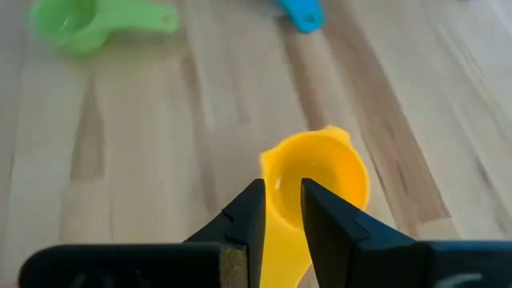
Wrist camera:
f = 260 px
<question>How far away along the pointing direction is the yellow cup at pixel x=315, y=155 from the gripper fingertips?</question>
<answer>Roughly 3.2 in.</answer>
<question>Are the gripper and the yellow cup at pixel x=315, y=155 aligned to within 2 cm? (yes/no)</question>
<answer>no</answer>
